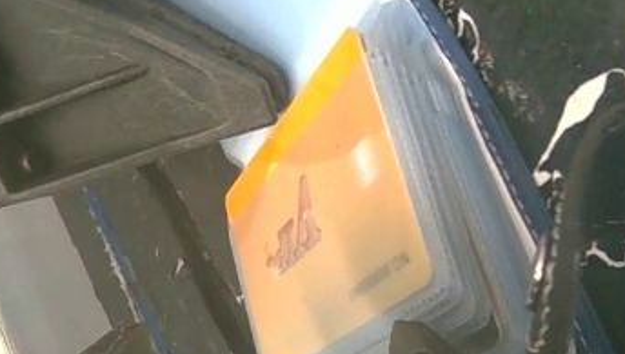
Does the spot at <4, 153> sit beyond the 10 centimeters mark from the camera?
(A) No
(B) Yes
(B)

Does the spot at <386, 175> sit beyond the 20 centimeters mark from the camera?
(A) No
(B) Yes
(A)

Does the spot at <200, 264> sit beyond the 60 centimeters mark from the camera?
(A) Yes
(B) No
(B)

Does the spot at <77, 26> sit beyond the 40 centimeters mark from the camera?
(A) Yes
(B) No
(B)

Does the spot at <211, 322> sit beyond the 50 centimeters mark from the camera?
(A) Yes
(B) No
(B)

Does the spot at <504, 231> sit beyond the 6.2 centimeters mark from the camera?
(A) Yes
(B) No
(A)

